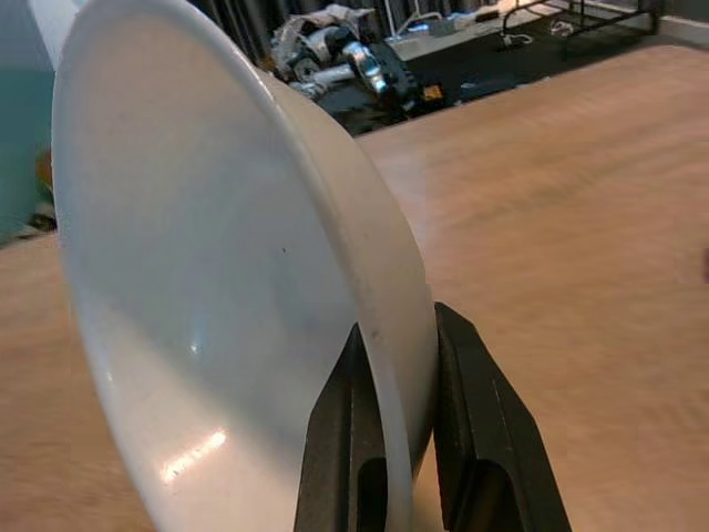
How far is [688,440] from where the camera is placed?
0.166 meters

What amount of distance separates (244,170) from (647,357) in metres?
0.187

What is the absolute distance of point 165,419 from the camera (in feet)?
0.505

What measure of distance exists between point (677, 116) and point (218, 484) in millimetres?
401

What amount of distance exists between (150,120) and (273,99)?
0.268 feet

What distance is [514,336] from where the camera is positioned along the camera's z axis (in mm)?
227

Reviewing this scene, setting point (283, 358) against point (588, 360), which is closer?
point (283, 358)

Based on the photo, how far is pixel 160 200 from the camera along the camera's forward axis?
147 mm

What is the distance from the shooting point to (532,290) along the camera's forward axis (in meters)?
0.248

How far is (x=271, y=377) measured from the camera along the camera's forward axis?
15.5 centimetres

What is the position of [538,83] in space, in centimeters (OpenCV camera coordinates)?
(19.8, -19.1, 48.2)

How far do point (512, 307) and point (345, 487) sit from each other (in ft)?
0.661

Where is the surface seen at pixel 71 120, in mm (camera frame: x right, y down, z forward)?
(-78, -38, 122)

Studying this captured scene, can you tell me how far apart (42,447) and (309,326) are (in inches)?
9.00

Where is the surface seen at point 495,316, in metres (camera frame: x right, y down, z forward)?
(0.076, 0.030, 0.242)

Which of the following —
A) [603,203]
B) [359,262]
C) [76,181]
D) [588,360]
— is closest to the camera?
[359,262]

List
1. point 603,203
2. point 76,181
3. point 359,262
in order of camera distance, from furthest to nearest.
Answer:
point 603,203 → point 76,181 → point 359,262

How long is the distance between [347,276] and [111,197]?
0.377 feet

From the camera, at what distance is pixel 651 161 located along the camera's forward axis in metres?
0.311

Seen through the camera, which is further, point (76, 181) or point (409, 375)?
point (76, 181)

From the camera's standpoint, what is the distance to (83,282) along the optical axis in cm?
15.2

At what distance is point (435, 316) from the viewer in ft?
0.296

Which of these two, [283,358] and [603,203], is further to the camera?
[603,203]
